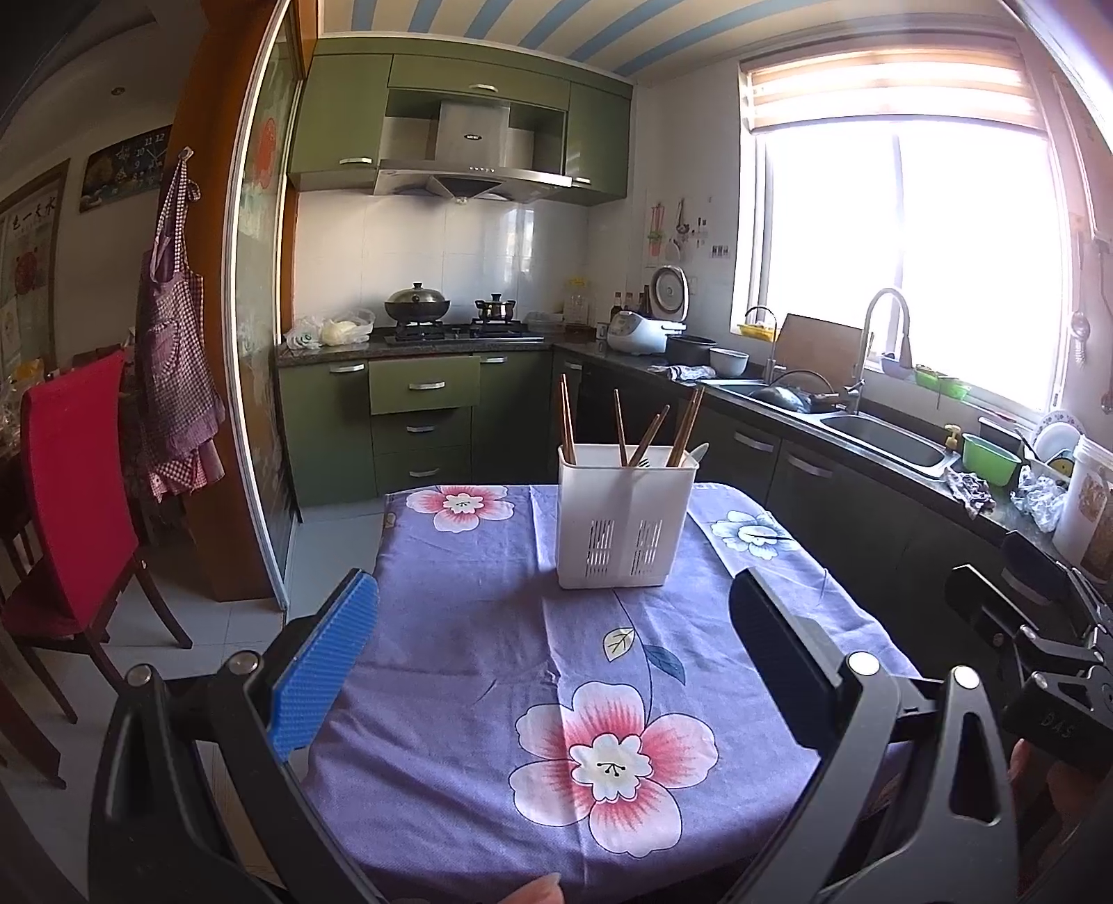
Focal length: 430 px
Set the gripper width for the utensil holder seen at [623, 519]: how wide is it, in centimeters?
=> roughly 13.8 cm
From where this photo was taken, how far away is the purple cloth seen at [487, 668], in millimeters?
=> roughly 357 mm
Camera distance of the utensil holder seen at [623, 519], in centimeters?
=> roughly 44.1 cm
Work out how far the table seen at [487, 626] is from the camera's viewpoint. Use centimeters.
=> roughly 40.9 cm
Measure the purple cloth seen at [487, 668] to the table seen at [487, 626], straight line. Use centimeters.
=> roughly 5.7 cm
